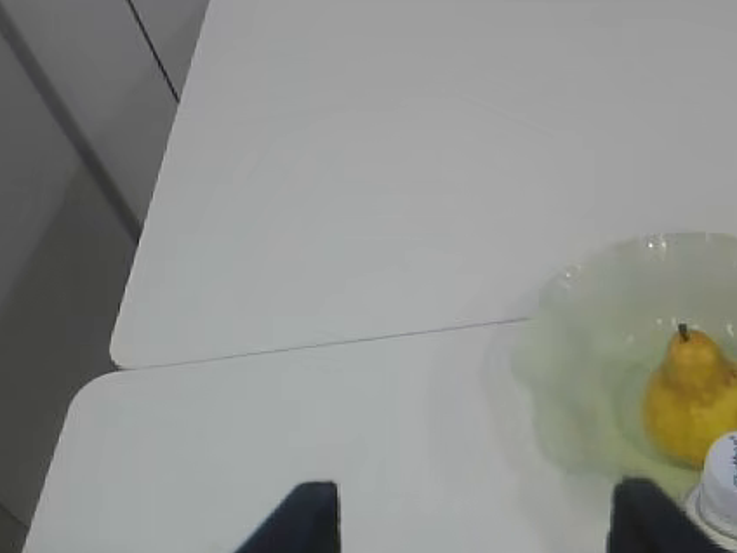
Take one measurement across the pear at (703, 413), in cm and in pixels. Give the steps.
Physical size ~ 6.7 cm
Opposite edges: (678, 460), (731, 362)
Size in pixels = sqrt((731 - 678)**2 + (460 - 362)**2) = 111 px
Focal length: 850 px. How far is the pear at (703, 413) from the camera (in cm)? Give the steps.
Distance = focal length * physical size / size in pixels = 850 * 6.7 / 111 = 51.3 cm
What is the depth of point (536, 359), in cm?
55.4
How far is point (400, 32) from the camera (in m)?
0.93
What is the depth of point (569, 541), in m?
0.51
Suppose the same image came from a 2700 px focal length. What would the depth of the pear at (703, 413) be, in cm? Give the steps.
Distance = focal length * physical size / size in pixels = 2700 * 6.7 / 111 = 163.0 cm
